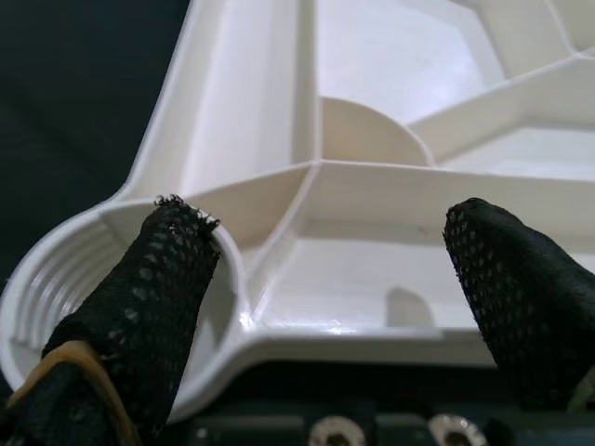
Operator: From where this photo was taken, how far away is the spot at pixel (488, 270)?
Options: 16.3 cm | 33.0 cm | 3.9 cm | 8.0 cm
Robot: 8.0 cm
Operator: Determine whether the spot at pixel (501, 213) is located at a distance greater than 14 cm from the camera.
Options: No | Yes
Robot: No
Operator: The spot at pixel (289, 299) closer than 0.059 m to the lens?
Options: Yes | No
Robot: No
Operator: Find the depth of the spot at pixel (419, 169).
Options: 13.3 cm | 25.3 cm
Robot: 13.3 cm
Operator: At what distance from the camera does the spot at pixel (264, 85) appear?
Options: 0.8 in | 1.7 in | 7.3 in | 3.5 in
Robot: 7.3 in
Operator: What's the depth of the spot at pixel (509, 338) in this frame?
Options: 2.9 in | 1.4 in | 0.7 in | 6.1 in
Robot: 2.9 in
